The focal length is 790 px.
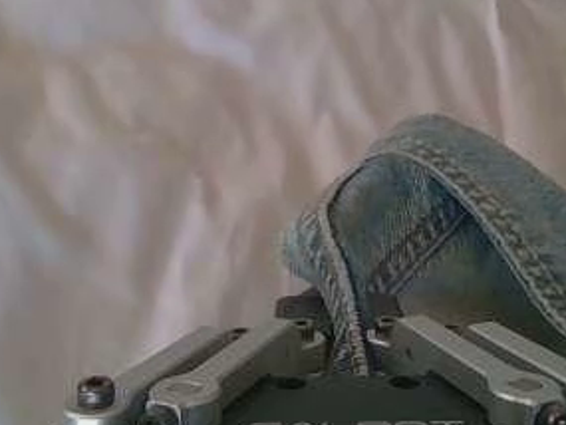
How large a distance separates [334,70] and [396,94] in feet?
0.16

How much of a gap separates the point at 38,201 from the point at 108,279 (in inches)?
1.79

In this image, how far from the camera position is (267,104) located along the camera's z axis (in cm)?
48.2

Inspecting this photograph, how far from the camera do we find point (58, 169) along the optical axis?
0.36 metres

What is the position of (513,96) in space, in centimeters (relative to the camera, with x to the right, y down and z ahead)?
(18.3, -9.3, 61.5)

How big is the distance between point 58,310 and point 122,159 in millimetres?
94

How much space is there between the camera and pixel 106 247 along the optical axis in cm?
35.0

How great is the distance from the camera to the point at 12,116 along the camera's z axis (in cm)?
36.3

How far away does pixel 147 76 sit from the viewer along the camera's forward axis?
442mm

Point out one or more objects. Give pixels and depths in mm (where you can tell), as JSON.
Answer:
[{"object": "wrinkly white bed cover", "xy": [110, 22], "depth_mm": 449}, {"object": "light-blue faded denim jacket", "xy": [507, 237]}]

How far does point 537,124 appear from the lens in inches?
23.92

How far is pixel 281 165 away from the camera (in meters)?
0.45

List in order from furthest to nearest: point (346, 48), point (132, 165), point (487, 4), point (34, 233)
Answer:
point (487, 4) > point (346, 48) > point (132, 165) > point (34, 233)

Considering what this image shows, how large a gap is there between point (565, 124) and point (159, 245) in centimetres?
39.8

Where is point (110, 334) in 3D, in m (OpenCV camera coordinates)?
(-0.071, 0.049, 0.327)

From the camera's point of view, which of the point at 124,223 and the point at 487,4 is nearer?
the point at 124,223

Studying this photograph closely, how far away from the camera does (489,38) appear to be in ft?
2.16

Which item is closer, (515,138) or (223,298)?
(223,298)
